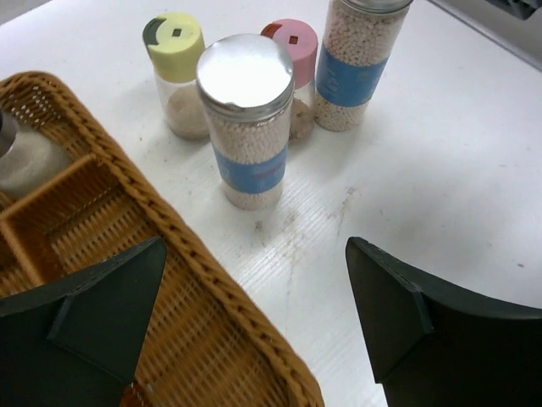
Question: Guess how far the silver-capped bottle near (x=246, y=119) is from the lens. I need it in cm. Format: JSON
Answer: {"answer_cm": 19.1}

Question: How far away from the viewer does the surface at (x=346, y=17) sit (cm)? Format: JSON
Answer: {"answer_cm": 23.6}

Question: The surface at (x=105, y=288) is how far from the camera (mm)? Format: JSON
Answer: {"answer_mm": 96}

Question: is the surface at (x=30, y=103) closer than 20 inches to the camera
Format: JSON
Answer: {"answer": true}

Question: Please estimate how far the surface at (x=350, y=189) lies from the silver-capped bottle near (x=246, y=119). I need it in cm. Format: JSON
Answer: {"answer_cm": 16.9}

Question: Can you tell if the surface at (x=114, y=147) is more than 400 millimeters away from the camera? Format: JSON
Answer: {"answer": false}

